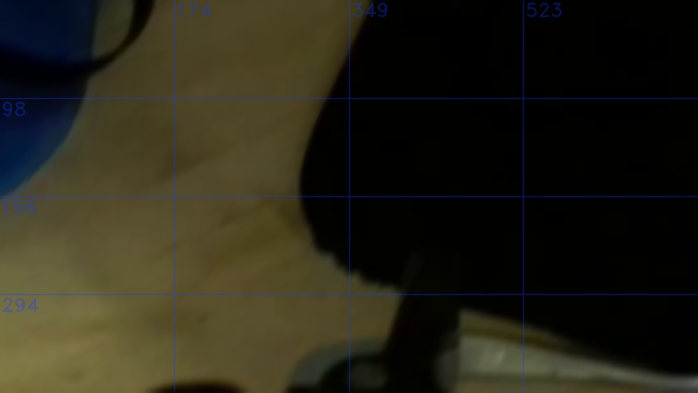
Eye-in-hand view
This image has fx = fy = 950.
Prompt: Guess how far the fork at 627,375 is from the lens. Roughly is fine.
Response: 32 centimetres, roughly.

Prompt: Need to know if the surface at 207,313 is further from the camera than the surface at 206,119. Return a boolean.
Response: True

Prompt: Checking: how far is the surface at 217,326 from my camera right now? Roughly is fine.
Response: Its depth is about 34 centimetres.

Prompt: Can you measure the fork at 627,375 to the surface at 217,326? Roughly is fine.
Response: Approximately 14 centimetres.

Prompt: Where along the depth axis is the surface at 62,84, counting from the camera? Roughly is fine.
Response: I'd estimate 26 centimetres.

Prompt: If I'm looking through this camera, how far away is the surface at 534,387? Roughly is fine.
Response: Depth: 34 centimetres.

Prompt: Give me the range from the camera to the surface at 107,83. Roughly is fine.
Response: 28 centimetres from the camera.

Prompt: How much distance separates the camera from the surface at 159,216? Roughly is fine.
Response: The surface at 159,216 sits about 31 centimetres away.

